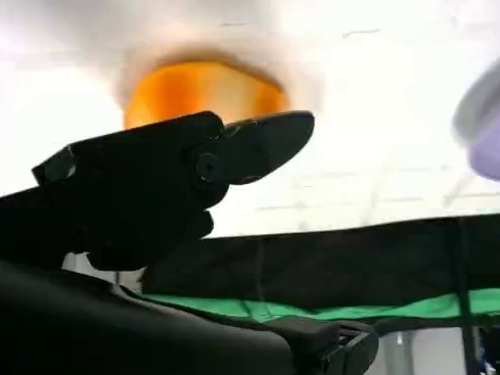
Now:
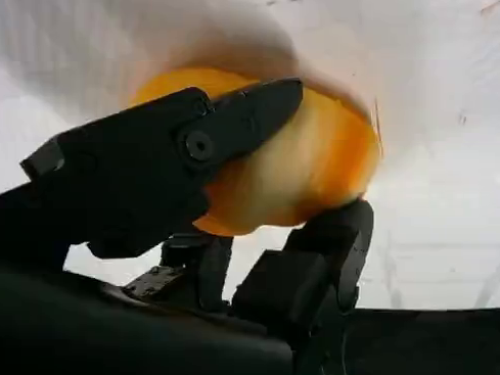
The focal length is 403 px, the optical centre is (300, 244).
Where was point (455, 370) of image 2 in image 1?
[350, 283]
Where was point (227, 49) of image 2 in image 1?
[197, 49]
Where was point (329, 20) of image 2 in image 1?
[263, 38]
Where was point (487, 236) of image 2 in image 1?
[363, 167]
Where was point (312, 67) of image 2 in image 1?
[250, 61]
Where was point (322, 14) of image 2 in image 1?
[259, 35]
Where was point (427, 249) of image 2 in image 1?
[324, 179]
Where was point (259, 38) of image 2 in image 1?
[219, 44]
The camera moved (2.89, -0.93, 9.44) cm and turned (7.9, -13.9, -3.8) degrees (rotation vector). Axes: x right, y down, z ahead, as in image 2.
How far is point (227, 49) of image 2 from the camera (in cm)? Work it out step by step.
Match in image 1: (197, 49)
Lens distortion: small
Without the rotation = (197, 49) rotated by (-7.9, 13.9, 3.8) degrees = (310, 115)
Disparity in x = 310 − 227 = 83 px
Pixels from centre = 310 − 300 = 10 px
Depth = (focal length × move right − pixels from centre × move ahead) ÷ disparity = (403 × 2.89 − 10 × 9.44) ÷ 83 = (1164.67 − 94.4) ÷ 83 = 1070.27 ÷ 83 = 12.9 cm
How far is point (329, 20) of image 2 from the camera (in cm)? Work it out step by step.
Match in image 1: (263, 38)
Lens distortion: small
Without the rotation = (263, 38) rotated by (-7.9, 13.9, 3.8) degrees = (372, 104)
Disparity in y = 104 − 20 = 84 px
Pixels from centre = 104 − 244 = -140 px
Depth = (focal length × move down − pixels from centre × move ahead) ÷ disparity = (403 × (-0.93) − (-140) × 9.44) ÷ 84 = (-374.79 − (-1321.6)) ÷ 84 = 946.81 ÷ 84 = 11.3 cm
